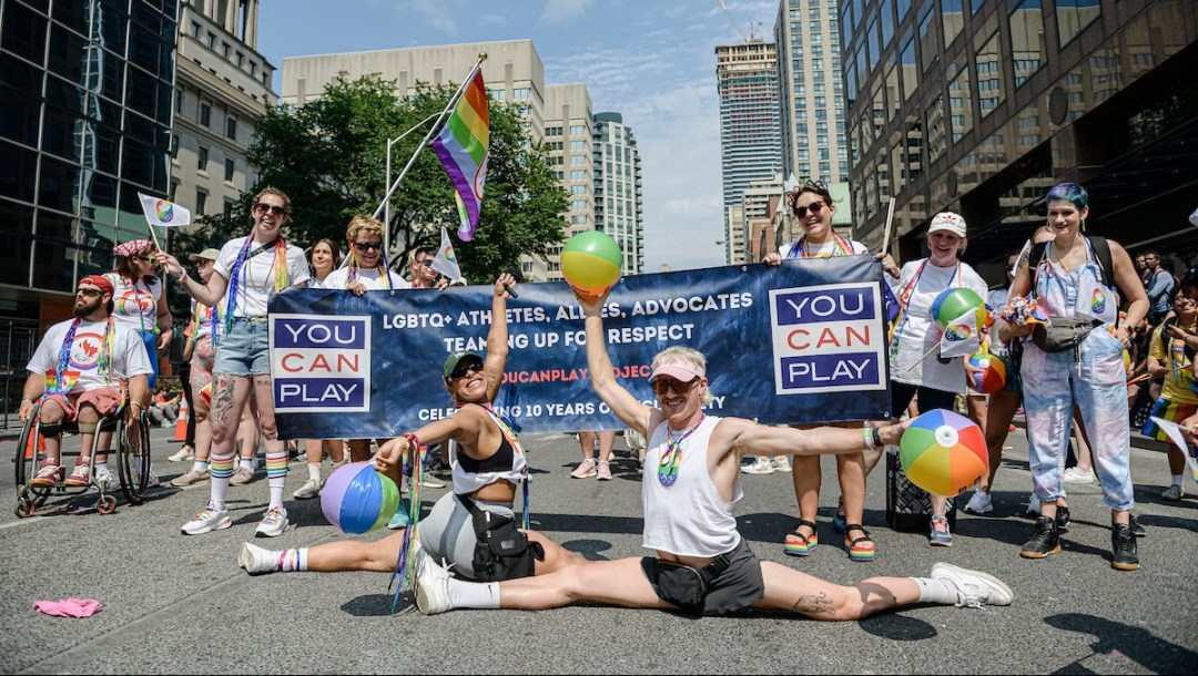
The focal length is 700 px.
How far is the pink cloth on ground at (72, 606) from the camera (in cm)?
308.6
